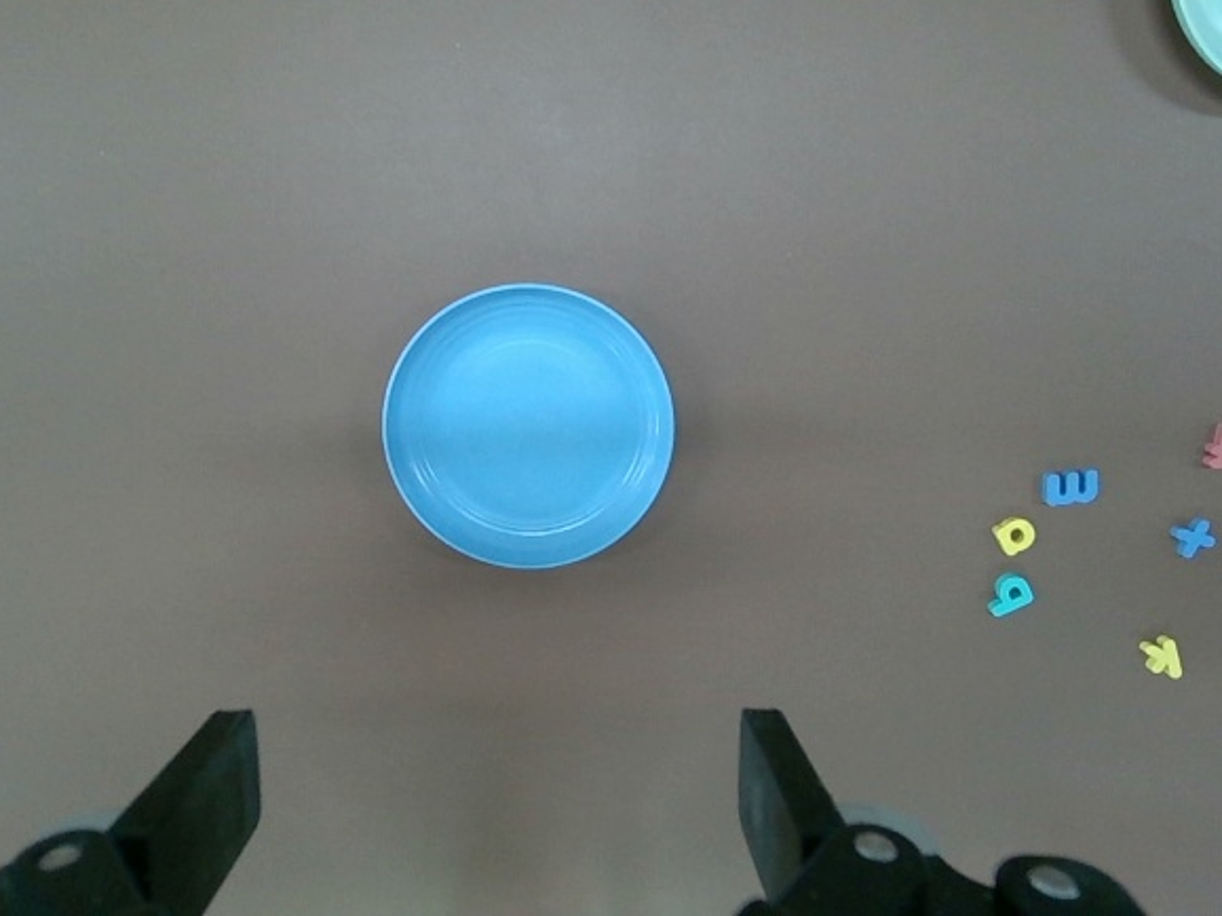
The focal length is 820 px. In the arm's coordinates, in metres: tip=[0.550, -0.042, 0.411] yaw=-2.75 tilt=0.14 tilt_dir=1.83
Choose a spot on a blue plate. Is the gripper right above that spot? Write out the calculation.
Blue plate: pixel (530, 404)
Spot straight below the gripper: (548, 376)
Offset right in the image ≈ -0.012 m
Offset up in the image ≈ -0.020 m
Image right, in the arm's axes = (cos(yaw), sin(yaw)) = (cos(-2.75), sin(-2.75)) = (-0.924, -0.382)
Image up, in the arm's axes = (-sin(yaw), cos(yaw)) = (0.382, -0.924)
Move = offset right * image right + offset up * image up = -0.012 * (-0.924, -0.382) + (-0.020) * (0.382, -0.924) = (0.003, 0.023) m
Target = tip + move = (0.550, -0.042) + (0.003, 0.023) = (0.553, -0.019) m
Distance to move = sqrt(0.003^2 + 0.023^2) = 0.023 m
Lined up (within 0.02 m)? 0.023 >= 0.02, so no
